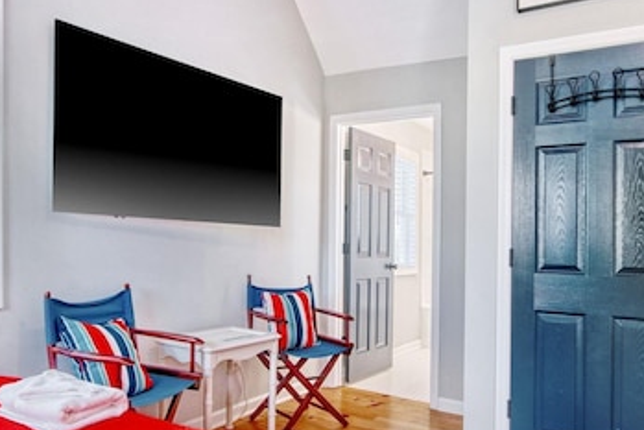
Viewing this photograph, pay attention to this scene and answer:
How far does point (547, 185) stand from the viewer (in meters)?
2.82

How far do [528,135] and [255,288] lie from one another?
1913 millimetres

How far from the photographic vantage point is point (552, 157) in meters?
2.81

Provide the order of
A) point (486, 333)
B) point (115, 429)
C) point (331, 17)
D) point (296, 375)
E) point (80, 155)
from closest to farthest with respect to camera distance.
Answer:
point (115, 429)
point (80, 155)
point (486, 333)
point (296, 375)
point (331, 17)

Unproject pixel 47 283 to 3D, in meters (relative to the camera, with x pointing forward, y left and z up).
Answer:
(2.49, 1.26, -0.31)

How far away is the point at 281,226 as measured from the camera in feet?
13.2

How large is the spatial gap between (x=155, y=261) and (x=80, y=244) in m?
0.50

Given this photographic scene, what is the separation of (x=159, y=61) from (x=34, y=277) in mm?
1232

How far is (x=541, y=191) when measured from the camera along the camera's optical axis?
9.28 ft

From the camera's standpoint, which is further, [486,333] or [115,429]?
[486,333]

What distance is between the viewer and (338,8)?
4.14 meters

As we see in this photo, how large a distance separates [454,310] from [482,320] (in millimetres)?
1034

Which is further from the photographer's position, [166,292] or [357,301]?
[357,301]

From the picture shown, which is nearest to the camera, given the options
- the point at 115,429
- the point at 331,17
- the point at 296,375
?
the point at 115,429

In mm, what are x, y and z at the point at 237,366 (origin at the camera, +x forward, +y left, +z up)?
(3530, 548, -977)

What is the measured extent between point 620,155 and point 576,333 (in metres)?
0.88

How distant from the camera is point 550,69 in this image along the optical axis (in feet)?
9.22

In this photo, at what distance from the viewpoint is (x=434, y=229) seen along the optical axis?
13.4ft

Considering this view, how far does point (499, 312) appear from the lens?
2892 millimetres

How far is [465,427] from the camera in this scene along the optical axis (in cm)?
296

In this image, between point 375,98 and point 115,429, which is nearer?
point 115,429

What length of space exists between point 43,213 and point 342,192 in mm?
2491

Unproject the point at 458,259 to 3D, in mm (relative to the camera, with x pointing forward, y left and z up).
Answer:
(3973, -977, -321)
